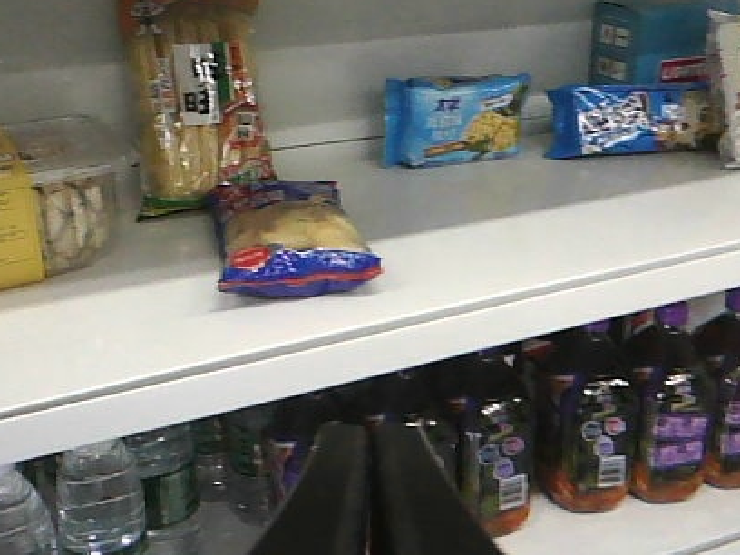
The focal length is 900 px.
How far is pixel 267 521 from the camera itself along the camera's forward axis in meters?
0.839

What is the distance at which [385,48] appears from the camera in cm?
91.4

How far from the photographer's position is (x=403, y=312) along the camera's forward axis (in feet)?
1.990

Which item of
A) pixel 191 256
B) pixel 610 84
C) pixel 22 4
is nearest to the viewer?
pixel 191 256

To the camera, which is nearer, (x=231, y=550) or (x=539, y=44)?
(x=231, y=550)

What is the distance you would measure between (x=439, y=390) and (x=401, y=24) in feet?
1.243

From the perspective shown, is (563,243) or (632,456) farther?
(632,456)

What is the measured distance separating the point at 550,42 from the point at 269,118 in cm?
33.6

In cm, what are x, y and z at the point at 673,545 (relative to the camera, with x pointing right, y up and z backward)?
(27.9, -24.6, -82.3)

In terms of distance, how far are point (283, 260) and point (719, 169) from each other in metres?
0.496

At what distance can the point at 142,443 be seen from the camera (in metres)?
0.744

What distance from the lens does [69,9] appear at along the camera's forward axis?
77.6cm

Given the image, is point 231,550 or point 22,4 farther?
point 231,550

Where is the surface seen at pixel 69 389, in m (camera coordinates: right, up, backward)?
(-0.176, -0.066, -0.525)

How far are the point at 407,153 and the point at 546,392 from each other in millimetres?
271

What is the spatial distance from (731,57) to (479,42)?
254mm

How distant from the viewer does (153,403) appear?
53.6 cm

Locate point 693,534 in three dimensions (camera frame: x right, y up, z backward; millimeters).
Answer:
(301, -239, -835)

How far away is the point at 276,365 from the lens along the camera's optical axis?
563mm

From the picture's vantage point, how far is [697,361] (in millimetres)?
839

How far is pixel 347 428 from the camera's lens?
0.112 m

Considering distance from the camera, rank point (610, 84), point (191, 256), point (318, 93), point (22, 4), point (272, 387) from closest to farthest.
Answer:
point (272, 387) → point (191, 256) → point (22, 4) → point (318, 93) → point (610, 84)

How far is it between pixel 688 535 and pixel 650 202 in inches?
12.30
